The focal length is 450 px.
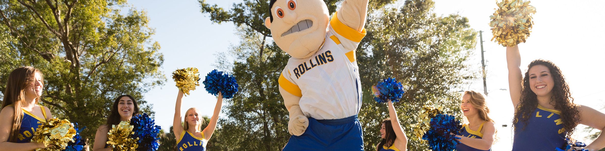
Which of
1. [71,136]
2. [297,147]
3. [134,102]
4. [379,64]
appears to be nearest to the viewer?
[297,147]

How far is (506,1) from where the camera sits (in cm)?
416

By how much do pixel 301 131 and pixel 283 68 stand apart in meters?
13.2

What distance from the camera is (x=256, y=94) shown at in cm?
1667

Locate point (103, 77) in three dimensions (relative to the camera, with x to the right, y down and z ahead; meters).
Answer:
(-7.67, 0.07, 17.23)

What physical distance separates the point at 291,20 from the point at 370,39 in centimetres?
1141

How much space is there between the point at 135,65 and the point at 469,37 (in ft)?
50.6

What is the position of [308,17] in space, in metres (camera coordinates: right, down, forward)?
(0.06, -0.51, 3.93)

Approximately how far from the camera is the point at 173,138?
75.4 ft

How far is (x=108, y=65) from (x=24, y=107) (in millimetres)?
14078

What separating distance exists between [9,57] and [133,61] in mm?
4499

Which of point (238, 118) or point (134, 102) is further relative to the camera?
point (238, 118)

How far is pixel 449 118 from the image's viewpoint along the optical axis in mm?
4418

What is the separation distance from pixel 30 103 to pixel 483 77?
15.3 metres

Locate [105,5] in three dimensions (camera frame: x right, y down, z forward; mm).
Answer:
(-7738, -2771, 17609)

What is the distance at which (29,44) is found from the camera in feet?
54.3

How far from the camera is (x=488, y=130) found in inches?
187

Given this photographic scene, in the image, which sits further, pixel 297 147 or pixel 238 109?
pixel 238 109

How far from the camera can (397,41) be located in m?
15.1

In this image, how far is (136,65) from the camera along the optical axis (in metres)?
18.1

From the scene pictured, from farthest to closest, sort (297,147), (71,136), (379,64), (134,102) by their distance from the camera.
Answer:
(379,64)
(134,102)
(71,136)
(297,147)

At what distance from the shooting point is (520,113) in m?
4.01

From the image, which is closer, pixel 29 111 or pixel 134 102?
pixel 29 111
